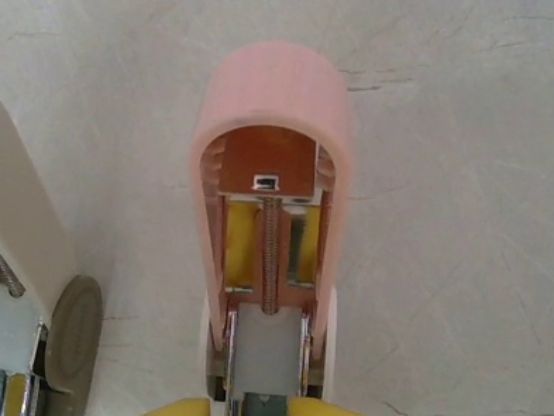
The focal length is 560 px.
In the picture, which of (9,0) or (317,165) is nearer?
(317,165)

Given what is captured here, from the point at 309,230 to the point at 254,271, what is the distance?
0.055 feet

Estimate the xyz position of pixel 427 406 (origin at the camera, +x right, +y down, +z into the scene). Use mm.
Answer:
(35, 46, 130)

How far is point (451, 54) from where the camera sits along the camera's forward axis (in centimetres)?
13.9

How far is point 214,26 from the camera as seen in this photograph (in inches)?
5.58

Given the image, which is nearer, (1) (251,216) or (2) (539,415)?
(1) (251,216)

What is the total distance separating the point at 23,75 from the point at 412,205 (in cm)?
10.5

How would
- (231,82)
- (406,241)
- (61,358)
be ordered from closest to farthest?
(231,82) → (61,358) → (406,241)

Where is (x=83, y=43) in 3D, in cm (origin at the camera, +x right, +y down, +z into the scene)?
(-5.1, -4.3, 14.2)

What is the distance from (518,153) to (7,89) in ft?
0.425

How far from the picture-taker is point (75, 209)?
0.452 feet

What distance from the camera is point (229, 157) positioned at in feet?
0.239

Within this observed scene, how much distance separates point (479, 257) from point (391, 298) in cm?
2.3

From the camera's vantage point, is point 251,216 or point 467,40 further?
point 467,40

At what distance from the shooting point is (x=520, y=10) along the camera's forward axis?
0.139 meters

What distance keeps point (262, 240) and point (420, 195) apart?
0.191ft

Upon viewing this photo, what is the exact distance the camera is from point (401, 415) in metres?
0.130

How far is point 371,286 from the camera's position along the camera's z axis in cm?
13.3

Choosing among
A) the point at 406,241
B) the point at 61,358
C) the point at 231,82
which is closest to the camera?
the point at 231,82

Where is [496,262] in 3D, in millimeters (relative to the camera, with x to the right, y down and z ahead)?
(51, 13, 133)

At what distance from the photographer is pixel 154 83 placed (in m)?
0.141

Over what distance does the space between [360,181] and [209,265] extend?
0.186ft

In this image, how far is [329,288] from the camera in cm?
9.6
